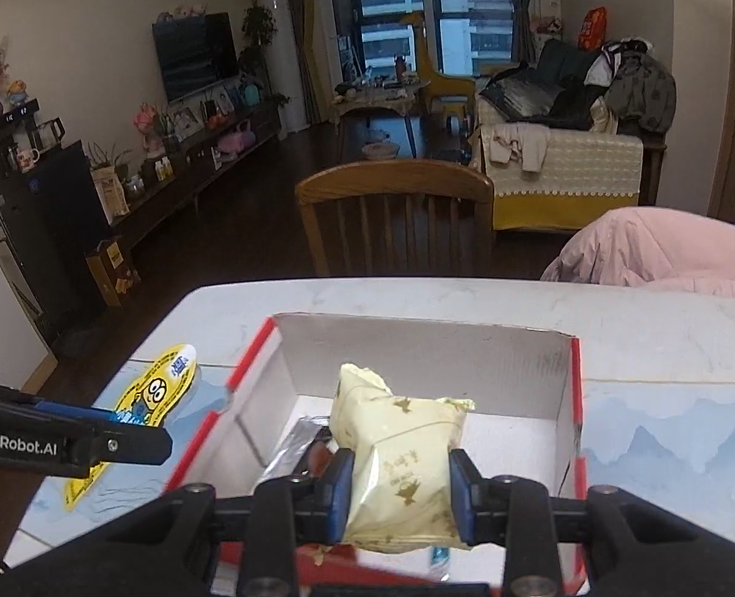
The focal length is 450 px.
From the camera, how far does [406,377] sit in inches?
16.71

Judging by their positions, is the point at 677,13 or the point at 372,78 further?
the point at 372,78

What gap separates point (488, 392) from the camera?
1.332 feet

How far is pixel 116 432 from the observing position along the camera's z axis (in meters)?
0.17

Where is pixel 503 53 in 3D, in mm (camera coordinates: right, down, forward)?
(1342, -2591, 4099)

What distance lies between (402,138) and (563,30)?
1.97 meters

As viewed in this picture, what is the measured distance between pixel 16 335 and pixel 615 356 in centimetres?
227.3

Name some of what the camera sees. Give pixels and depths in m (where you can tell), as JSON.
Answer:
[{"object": "red box", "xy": [575, 401], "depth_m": 0.293}, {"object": "cream pastry packet", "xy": [400, 456], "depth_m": 0.127}, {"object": "wooden chair", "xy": [394, 212]}, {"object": "pink cushion", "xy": [687, 255], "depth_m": 0.630}]

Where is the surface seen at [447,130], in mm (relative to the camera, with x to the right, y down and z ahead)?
(733, -1615, 4095)

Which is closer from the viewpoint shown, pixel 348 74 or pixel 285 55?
pixel 285 55

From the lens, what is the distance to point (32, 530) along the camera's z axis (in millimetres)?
362

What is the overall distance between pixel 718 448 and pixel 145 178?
324.0 cm

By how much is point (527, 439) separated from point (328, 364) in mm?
206

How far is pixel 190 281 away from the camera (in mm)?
2296

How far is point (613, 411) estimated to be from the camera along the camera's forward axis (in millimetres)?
398

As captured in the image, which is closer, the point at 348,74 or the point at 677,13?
the point at 677,13

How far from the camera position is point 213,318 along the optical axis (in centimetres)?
63.8

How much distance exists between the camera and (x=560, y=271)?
0.82 metres
